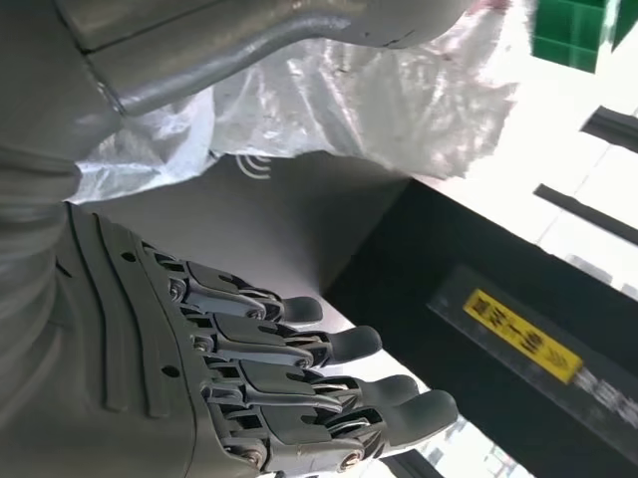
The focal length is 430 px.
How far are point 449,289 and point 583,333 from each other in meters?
0.103

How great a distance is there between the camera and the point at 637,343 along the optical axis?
28.0cm

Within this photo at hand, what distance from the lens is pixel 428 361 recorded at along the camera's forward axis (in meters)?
0.338

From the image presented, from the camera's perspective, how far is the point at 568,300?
305mm

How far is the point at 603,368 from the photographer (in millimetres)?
284

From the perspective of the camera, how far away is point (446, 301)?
345 millimetres

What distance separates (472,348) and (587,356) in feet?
0.268

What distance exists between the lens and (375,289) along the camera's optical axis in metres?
0.375

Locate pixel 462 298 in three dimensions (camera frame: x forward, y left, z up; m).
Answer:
(0.339, -0.117, -0.048)

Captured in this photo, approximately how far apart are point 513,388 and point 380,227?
0.173 meters

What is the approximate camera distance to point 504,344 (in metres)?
0.316

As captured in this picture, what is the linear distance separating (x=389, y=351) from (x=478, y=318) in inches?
3.08

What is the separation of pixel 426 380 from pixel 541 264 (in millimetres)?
130

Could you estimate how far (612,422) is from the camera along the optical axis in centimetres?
27.3

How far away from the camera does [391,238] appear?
1.247 feet

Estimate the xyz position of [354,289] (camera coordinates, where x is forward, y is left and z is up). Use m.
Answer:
(0.384, -0.033, -0.045)

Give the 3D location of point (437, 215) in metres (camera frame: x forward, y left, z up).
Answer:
(0.367, -0.103, 0.020)
